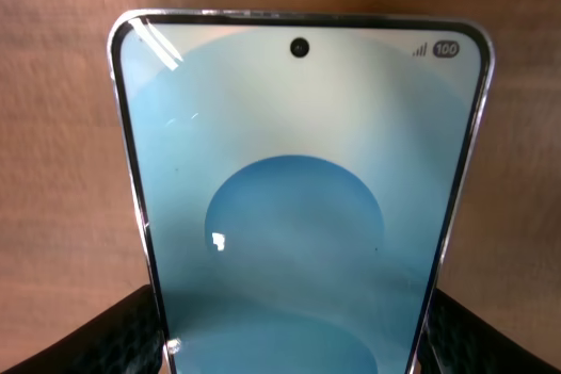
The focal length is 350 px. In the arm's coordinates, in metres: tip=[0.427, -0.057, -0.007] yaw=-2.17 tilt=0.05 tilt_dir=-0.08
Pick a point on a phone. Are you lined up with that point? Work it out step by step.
Phone: at (300, 114)
Spot straight below the gripper: (289, 305)
Offset right in the picture: about 0.002 m
Offset up in the picture: about 0.055 m
Picture right, in the arm's axes = (cos(yaw), sin(yaw)) = (cos(-2.17), sin(-2.17)) = (-0.564, -0.826)
Picture up, in the arm's axes = (-sin(yaw), cos(yaw)) = (0.826, -0.564)
Move = offset right * picture right + offset up * picture up = 0.002 * (-0.564, -0.826) + 0.055 * (0.826, -0.564) = (0.044, -0.033) m
New position = tip + move = (0.427, -0.057) + (0.044, -0.033) = (0.471, -0.090) m
Length of the move = sqrt(0.044^2 + (-0.033)^2) = 0.055 m
Lined up (within 0.02 m)? 0.055 >= 0.02, so no
